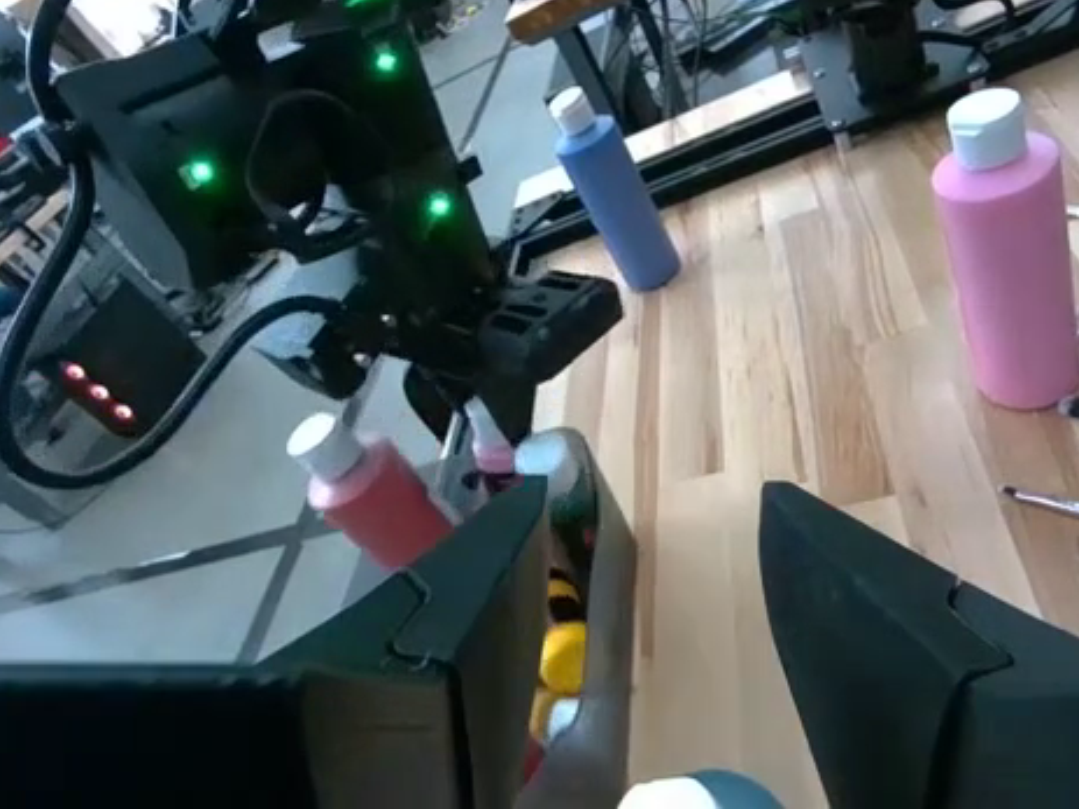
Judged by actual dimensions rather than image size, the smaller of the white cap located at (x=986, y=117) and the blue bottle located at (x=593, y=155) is the white cap.
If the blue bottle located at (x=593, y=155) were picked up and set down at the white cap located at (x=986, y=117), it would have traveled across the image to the right.
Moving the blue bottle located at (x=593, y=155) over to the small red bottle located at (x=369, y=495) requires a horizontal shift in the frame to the left.
